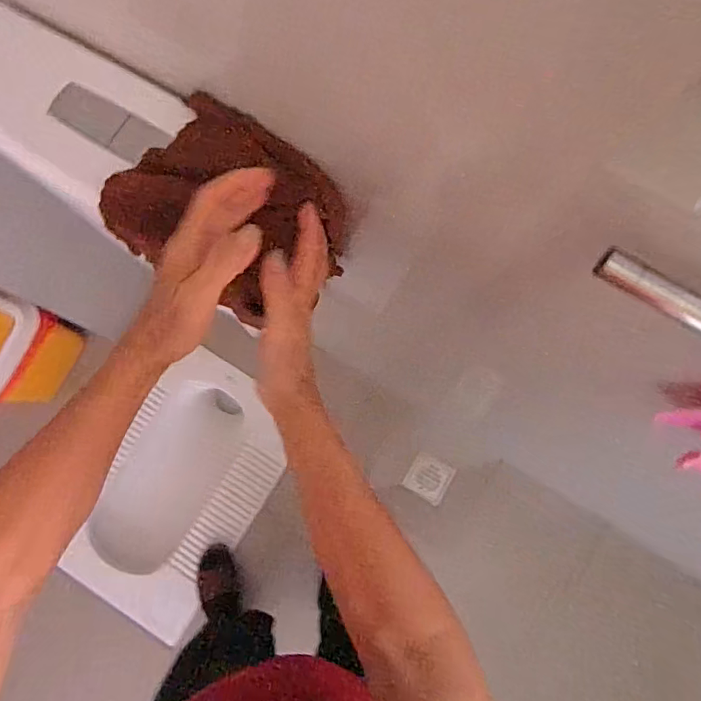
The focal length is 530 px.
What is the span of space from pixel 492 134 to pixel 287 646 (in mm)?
1021

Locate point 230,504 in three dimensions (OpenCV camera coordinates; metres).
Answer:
(-0.292, 0.367, 1.290)

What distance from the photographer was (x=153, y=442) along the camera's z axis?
1288 millimetres

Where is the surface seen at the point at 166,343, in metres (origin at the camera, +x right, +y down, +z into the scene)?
(-0.118, -0.006, 0.333)

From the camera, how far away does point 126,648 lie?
3.819 feet

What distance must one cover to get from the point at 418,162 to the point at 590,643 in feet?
3.210

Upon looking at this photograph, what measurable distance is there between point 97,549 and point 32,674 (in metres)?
0.258

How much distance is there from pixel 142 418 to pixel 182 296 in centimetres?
104.6

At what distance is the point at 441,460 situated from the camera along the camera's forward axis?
1289 millimetres

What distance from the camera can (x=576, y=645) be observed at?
112.0 cm

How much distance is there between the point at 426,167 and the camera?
795mm

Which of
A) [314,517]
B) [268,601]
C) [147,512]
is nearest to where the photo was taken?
[314,517]

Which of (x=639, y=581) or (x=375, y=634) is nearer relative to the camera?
(x=375, y=634)

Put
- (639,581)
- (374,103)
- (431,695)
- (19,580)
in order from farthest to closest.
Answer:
(639,581) > (374,103) > (431,695) > (19,580)

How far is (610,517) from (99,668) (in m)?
1.100

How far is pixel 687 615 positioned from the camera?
3.089 feet

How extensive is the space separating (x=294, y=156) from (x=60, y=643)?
1217 millimetres

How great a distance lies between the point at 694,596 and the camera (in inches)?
37.49

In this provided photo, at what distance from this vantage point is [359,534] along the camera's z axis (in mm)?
384

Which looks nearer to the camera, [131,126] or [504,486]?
[131,126]

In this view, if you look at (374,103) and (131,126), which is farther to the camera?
(374,103)

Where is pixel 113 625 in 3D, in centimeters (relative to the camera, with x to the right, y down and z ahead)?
(-52.7, 60.4, 117.7)

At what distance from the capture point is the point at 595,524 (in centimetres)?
110.6
